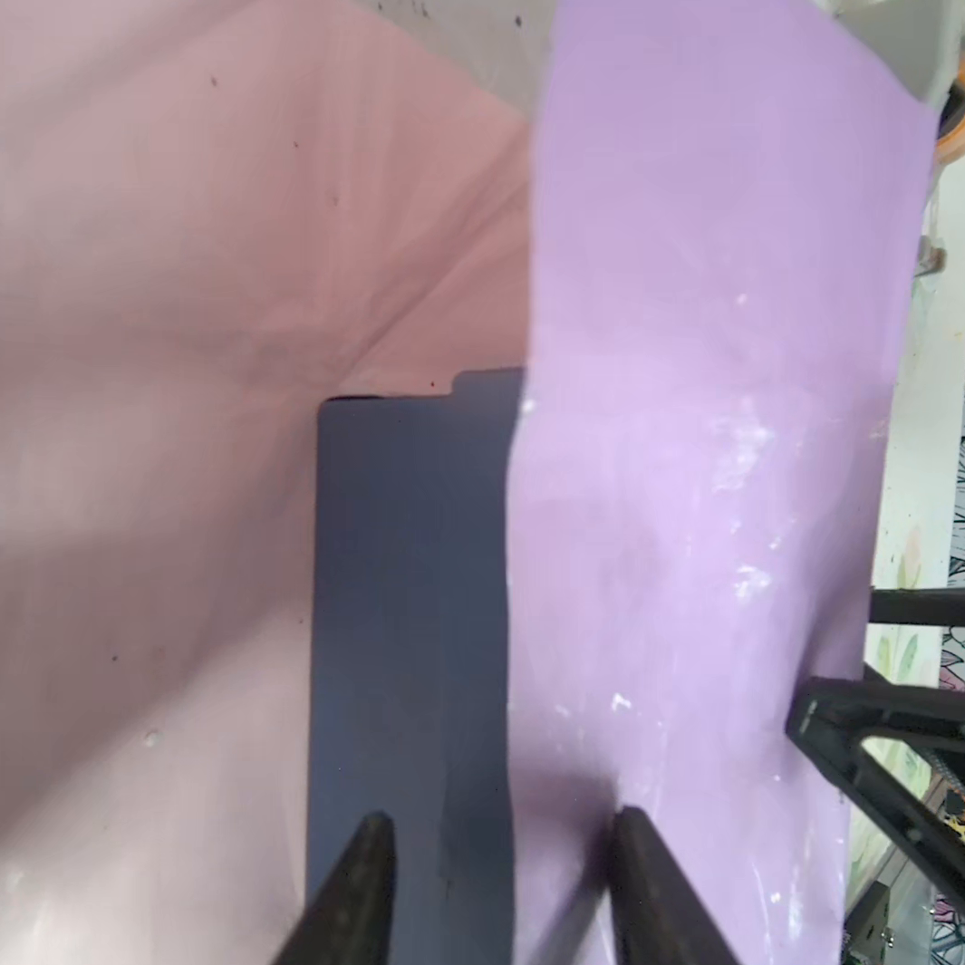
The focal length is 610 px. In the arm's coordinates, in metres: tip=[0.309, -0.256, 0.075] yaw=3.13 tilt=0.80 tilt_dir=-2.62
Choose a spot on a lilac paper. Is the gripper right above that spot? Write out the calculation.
Lilac paper: at (736, 146)
Going straight down, the gripper lands at: (500, 855)
Offset right in the picture ~ 0.013 m
Offset up in the picture ~ 0.092 m
Picture right, in the arm's axes = (cos(yaw), sin(yaw)) = (cos(3.13), sin(3.13)) = (-1.000, 0.012)
Picture up, in the arm's axes = (-sin(yaw), cos(yaw)) = (-0.012, -1.000)
Move = offset right * picture right + offset up * picture up = 0.013 * (-1.000, 0.012) + 0.092 * (-0.012, -1.000) = (-0.014, -0.092) m
New position = tip + move = (0.309, -0.256) + (-0.014, -0.092) = (0.295, -0.348) m
Distance to move = sqrt((-0.014)**2 + (-0.092)**2) = 0.093 m
Lined up (within 0.02 m)? 0.093 >= 0.02, so no
